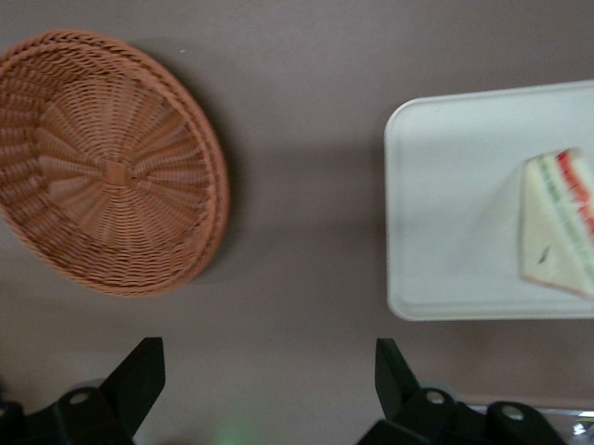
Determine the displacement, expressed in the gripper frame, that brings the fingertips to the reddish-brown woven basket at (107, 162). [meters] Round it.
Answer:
0.21 left, 0.08 up and 0.28 forward
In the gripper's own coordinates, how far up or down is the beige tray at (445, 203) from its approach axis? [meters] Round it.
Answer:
0.04 up
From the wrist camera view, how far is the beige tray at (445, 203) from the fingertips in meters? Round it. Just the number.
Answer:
0.31
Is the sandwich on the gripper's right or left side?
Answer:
right
